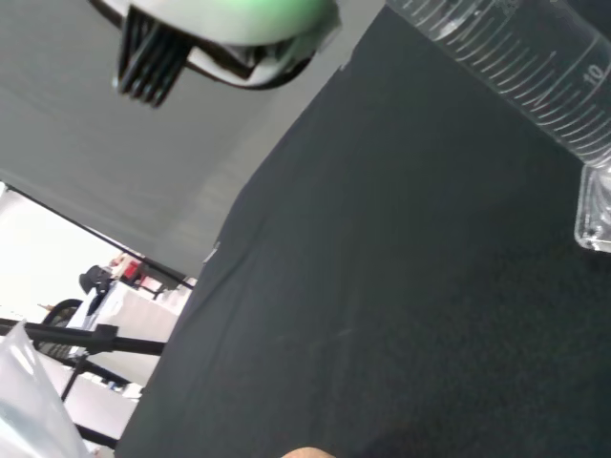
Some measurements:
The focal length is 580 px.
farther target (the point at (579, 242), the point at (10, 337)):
the point at (579, 242)
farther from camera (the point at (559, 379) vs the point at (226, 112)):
the point at (226, 112)
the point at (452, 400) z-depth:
196 millimeters
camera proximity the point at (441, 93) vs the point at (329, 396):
the point at (329, 396)
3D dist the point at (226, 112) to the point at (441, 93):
872 millimeters
